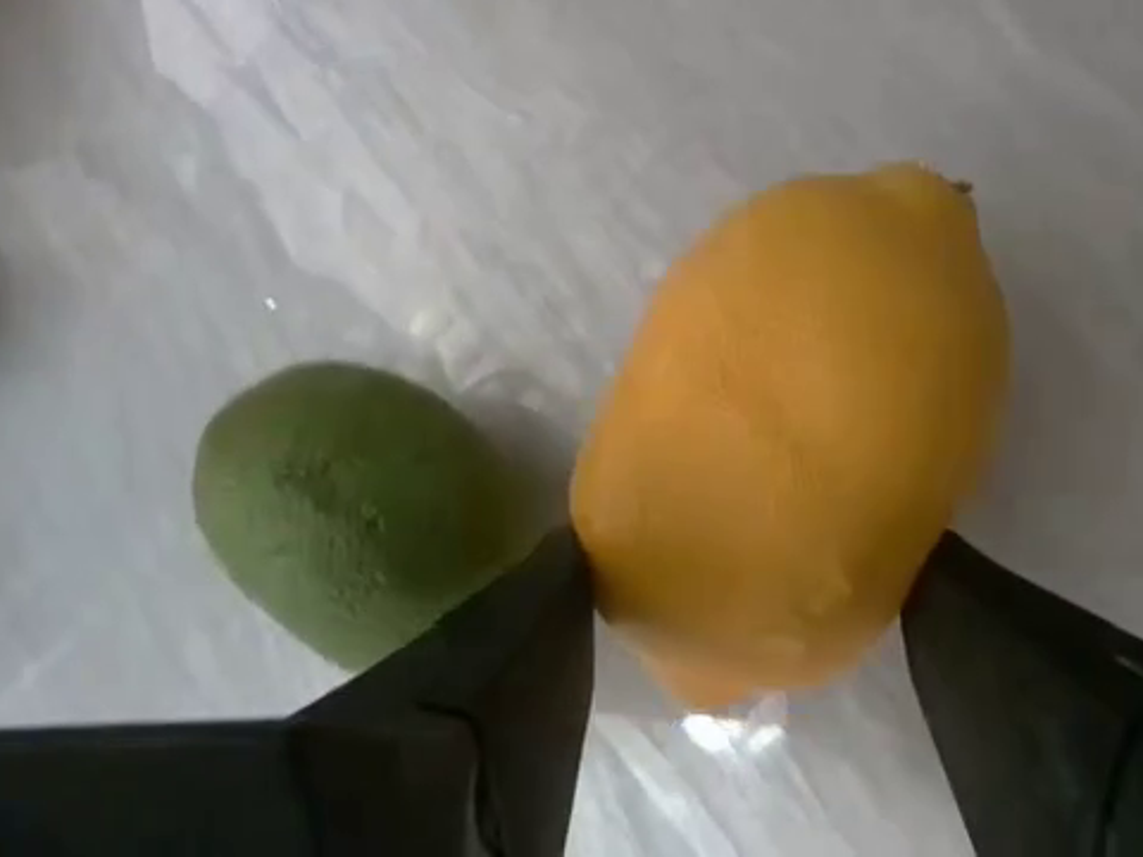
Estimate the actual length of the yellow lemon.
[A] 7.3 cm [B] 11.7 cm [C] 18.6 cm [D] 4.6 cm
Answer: A
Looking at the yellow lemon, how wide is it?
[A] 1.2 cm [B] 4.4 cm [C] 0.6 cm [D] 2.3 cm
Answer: B
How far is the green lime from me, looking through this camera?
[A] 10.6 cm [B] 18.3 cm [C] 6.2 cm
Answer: A
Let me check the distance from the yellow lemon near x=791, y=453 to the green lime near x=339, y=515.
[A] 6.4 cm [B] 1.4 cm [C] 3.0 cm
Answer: A
